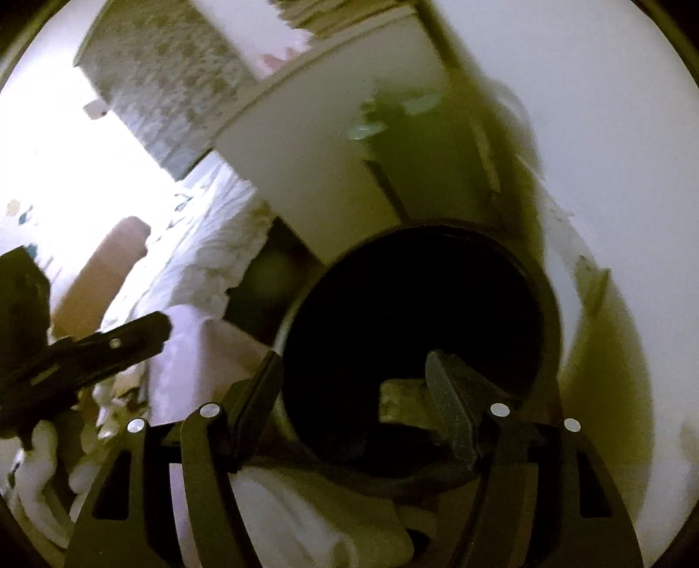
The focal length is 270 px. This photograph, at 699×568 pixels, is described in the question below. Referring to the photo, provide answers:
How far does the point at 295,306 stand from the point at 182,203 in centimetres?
243.7

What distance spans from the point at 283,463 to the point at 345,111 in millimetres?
635

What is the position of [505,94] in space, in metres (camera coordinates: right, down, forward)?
(0.223, -0.285, 0.261)

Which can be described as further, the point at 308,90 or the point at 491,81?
the point at 308,90

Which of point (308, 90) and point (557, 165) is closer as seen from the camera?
point (557, 165)

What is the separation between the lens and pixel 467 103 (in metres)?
0.450

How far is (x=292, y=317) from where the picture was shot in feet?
1.012

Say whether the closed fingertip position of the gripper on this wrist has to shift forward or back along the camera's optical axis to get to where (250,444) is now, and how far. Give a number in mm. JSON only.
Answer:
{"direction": "back", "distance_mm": 57}

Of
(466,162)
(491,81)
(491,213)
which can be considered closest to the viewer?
(491,81)

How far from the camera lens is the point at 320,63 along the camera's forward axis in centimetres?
40.4

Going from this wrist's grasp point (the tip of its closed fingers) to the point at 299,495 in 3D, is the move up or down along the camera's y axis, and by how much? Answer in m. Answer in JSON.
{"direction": "down", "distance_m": 0.166}

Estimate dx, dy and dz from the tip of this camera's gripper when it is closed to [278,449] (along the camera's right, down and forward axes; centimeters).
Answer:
(-8.1, 13.5, 12.0)

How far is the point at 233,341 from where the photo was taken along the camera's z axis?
0.322 meters

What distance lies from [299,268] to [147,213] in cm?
237.6

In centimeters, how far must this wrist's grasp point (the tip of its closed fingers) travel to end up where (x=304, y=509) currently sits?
19.2

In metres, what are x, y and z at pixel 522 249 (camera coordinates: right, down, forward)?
(0.161, -0.040, 0.215)

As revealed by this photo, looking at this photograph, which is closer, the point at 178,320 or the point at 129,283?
the point at 178,320

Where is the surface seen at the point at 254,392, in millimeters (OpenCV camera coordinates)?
(-34, 35, 85)

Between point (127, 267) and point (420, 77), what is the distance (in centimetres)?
287.5

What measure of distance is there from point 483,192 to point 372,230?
35.1 cm

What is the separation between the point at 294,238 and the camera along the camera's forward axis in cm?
122.4

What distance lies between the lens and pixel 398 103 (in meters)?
0.312

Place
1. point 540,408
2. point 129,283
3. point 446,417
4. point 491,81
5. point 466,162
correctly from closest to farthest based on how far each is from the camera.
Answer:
point 446,417 < point 540,408 < point 491,81 < point 466,162 < point 129,283

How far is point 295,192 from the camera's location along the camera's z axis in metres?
0.676

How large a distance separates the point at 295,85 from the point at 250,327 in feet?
2.446

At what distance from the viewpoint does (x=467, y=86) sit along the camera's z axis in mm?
399

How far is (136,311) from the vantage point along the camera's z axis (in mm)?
1193
